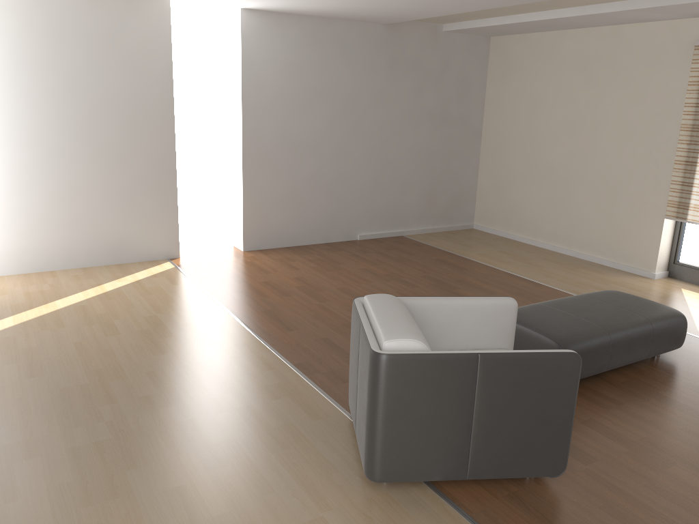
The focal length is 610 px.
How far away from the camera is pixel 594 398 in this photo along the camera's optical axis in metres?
3.59

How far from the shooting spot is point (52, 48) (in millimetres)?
5290

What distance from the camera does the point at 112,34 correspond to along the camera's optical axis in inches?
217

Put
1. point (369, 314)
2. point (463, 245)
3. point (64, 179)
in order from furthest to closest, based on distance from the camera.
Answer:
point (463, 245) > point (64, 179) > point (369, 314)

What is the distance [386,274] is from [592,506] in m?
3.58

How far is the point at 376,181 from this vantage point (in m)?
7.40

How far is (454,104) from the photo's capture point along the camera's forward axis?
7.74m

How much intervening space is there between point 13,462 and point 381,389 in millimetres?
1736

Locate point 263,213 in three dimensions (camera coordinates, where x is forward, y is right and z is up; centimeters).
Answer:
(671, -96, 53)

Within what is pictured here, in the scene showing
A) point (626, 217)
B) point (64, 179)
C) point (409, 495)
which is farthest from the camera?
point (626, 217)

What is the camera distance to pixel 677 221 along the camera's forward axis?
6.15 metres

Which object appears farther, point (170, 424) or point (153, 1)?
point (153, 1)

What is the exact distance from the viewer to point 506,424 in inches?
103

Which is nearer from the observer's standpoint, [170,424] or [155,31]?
[170,424]

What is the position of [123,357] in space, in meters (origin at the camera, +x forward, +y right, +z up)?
(3.91, -1.46, -0.62)

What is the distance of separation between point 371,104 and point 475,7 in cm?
191

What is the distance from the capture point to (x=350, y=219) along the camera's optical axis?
7.33 m

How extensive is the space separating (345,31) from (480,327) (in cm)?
456

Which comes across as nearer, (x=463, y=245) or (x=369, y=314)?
(x=369, y=314)

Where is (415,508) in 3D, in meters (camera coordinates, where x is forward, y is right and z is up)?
(2.56, 0.28, -1.04)

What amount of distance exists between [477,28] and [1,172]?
5225mm

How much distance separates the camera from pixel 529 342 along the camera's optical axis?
3.76 meters

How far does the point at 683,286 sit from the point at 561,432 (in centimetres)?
408
